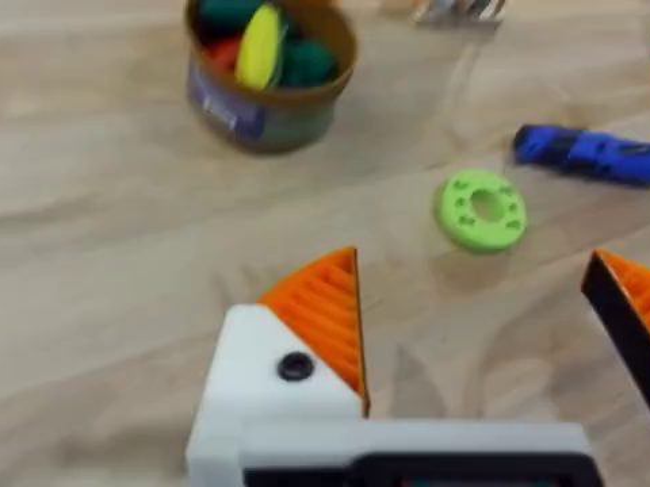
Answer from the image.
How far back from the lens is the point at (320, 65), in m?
0.453 meters or so.
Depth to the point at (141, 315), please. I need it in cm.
38.2 centimeters, roughly.
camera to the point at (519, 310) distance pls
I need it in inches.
Close to 17.9 inches.
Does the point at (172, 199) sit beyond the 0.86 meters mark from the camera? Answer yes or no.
No
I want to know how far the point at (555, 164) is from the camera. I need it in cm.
Approximately 53.6 centimeters.
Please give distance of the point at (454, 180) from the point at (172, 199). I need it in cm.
Best guess: 26.2 centimeters.
